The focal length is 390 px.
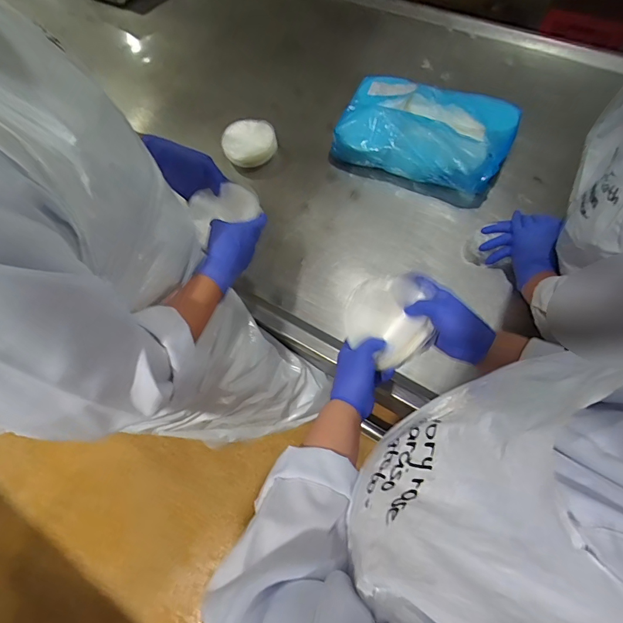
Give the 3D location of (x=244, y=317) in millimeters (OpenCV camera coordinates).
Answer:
(-125, 11, 723)

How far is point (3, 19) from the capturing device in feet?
1.184

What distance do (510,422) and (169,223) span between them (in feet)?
1.515

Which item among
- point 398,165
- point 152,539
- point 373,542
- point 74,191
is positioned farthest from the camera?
point 152,539

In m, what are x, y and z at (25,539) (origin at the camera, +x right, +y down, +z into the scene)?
(-0.988, 0.787, 1.338)

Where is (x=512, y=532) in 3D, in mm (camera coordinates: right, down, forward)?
(89, 99, 172)

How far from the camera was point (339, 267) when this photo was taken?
79.6 cm

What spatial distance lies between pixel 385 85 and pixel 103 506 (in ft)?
5.221

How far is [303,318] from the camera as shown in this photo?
0.752 meters

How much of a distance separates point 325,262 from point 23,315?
1.908ft

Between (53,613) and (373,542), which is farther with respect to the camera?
(53,613)

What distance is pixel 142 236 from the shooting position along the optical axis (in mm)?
461

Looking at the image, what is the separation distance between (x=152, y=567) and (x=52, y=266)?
134.1 cm

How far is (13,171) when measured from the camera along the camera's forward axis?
11.60 inches

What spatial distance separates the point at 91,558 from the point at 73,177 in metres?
1.445

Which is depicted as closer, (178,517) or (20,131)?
(20,131)

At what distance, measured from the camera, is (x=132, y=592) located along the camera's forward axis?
1.240 meters

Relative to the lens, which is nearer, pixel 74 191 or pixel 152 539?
pixel 74 191

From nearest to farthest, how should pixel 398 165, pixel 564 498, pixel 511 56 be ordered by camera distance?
1. pixel 564 498
2. pixel 398 165
3. pixel 511 56

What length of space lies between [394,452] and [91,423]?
0.289 m

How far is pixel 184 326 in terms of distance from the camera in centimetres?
45.5

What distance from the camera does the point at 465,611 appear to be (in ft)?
0.501

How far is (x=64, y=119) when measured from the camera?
1.096 ft
